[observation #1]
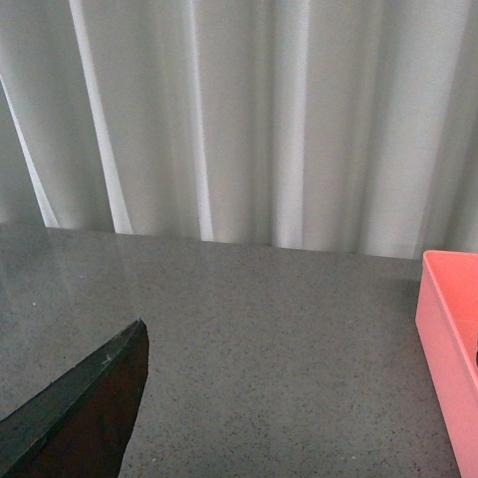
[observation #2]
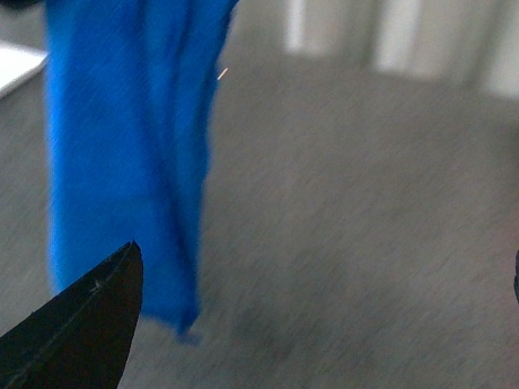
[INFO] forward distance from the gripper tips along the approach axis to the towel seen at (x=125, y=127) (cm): 7.8
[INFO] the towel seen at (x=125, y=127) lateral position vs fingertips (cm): left by 6.8
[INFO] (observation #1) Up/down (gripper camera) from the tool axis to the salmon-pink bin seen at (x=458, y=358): down
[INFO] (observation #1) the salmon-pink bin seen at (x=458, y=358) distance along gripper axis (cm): 18.7
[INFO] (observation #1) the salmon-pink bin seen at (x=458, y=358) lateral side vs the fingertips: right
